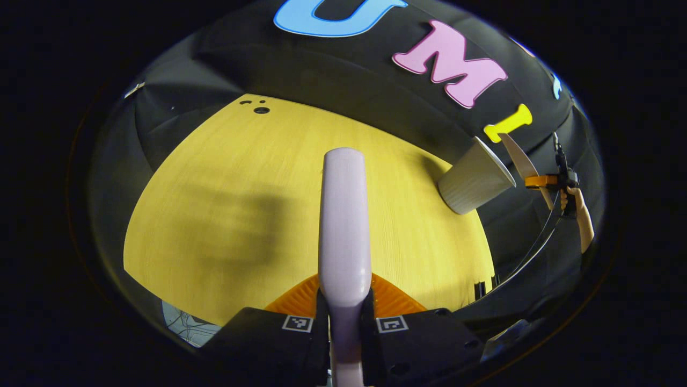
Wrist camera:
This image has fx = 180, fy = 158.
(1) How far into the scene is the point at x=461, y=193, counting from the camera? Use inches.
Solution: 18.3 in.
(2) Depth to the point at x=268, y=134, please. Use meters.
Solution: 0.396 m.
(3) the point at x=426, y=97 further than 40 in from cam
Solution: No.
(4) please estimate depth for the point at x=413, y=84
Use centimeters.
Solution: 40.8 cm.
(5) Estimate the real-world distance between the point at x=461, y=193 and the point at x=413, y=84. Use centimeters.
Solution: 43.3 cm.
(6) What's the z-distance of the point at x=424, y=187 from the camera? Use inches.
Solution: 20.6 in.
